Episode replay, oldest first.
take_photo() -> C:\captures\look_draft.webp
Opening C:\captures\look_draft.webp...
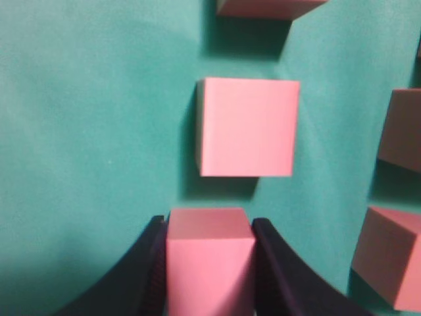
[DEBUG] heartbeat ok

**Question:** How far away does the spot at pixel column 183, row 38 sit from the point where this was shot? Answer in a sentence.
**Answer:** The camera sees the spot at pixel column 183, row 38 at a depth of 11.9 cm.

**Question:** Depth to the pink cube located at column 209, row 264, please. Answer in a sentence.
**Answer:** From the look of it, the pink cube located at column 209, row 264 is 10.5 cm from the camera.

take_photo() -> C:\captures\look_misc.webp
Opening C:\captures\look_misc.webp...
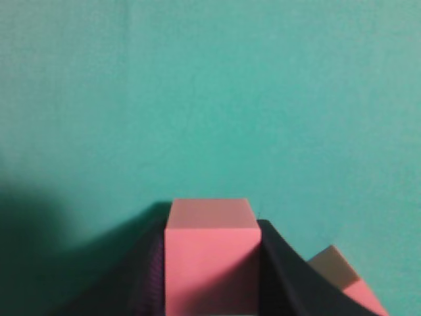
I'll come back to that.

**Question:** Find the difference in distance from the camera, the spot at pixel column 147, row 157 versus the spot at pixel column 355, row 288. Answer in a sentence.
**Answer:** The spot at pixel column 147, row 157 is farther from the camera than the spot at pixel column 355, row 288 by 2.1 cm.

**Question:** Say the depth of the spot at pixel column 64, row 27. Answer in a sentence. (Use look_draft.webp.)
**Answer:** Looking through the camera, the spot at pixel column 64, row 27 is about 11.4 cm away.

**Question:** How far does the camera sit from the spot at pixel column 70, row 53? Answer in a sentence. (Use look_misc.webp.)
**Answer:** The camera is separated from the spot at pixel column 70, row 53 by 13.8 cm.

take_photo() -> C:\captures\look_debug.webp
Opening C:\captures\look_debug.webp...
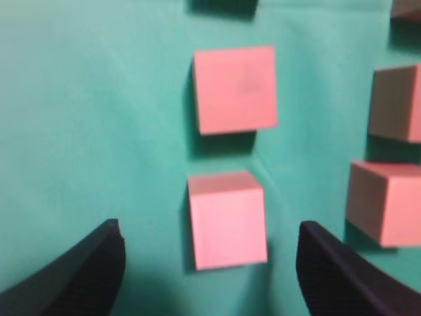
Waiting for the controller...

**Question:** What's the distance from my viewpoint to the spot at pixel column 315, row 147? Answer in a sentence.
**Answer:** The z-distance from the camera to the spot at pixel column 315, row 147 is 15.8 cm.

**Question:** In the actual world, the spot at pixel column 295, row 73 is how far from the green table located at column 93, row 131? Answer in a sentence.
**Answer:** From the spot at pixel column 295, row 73 to the green table located at column 93, row 131 it is 9.7 cm.

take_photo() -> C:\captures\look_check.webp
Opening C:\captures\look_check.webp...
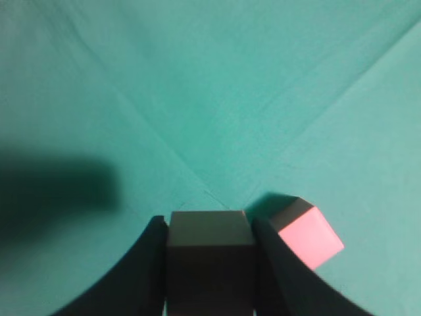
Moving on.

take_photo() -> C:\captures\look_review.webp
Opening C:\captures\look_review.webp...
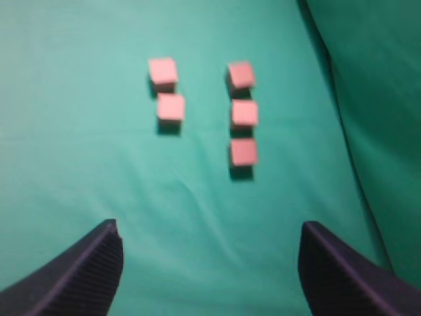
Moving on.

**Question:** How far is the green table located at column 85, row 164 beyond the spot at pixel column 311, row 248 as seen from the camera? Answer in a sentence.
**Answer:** How much farther the green table located at column 85, row 164 is than the spot at pixel column 311, row 248 from the camera: 28.8 cm.

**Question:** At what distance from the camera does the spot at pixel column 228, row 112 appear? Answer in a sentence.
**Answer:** From the look of it, the spot at pixel column 228, row 112 is 43.9 cm from the camera.

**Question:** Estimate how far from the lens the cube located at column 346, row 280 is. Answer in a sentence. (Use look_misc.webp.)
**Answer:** The cube located at column 346, row 280 lies at roughly 12.6 cm from the camera.

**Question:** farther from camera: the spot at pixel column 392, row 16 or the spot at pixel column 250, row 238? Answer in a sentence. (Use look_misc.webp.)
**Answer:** Measured from the camera, the farther of the spot at pixel column 392, row 16 and the spot at pixel column 250, row 238 is the spot at pixel column 392, row 16.

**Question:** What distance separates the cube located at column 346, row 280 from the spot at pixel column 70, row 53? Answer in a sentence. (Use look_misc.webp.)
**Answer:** The direct distance between the cube located at column 346, row 280 and the spot at pixel column 70, row 53 works out to 14.5 cm.

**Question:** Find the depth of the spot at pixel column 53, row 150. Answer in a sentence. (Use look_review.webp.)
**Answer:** The spot at pixel column 53, row 150 has a depth from the camera of 39.3 cm.

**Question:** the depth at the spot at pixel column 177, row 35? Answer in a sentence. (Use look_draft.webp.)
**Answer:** Measured from the camera, the spot at pixel column 177, row 35 is 11.9 cm away.

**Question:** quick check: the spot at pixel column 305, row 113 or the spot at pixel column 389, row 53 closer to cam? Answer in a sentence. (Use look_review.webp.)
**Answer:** When the spot at pixel column 305, row 113 and the spot at pixel column 389, row 53 are compared by distance to the camera, the closer is the spot at pixel column 389, row 53.

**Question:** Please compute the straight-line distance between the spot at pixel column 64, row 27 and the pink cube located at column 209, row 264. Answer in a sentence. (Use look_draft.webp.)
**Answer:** The vector from the spot at pixel column 64, row 27 to the pink cube located at column 209, row 264 has a length of 9.5 cm.

